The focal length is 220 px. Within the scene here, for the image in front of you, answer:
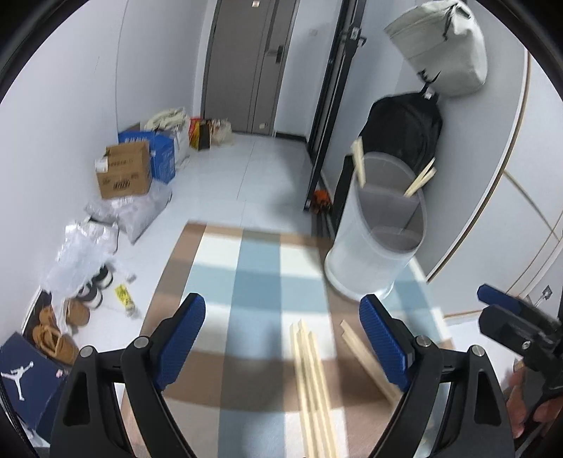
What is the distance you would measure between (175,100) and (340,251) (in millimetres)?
1956

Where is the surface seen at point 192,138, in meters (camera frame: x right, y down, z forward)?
(-0.757, -0.874, 1.594)

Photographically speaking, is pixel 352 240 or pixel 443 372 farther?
pixel 352 240

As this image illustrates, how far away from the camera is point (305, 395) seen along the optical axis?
184 millimetres

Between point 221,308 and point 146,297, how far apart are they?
0.574 meters

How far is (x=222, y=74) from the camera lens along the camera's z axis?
1.740 meters

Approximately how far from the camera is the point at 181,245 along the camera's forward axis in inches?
12.10

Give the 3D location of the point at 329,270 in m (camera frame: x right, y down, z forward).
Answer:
(0.069, 0.043, 0.306)

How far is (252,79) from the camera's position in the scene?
1.802 m

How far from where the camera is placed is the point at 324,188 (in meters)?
1.308

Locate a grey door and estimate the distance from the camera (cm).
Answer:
[253,63], 167.3 cm

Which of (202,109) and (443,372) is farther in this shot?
(202,109)

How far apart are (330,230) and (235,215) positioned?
47.9cm

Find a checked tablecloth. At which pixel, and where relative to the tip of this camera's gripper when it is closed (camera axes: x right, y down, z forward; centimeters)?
(253, 281), offset (-3.7, 2.0, 15.7)

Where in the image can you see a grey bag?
[443,45]

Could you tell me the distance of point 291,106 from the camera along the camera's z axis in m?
2.020

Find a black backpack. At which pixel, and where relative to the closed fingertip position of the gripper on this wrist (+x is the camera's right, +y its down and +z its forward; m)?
(405, 130), offset (0.266, -0.270, 0.234)

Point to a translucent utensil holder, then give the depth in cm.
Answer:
[376, 239], 22.1 cm

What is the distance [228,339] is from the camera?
219 mm

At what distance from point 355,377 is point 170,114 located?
1477mm

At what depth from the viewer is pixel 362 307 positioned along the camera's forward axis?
0.107 m

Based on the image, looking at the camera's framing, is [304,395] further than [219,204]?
No
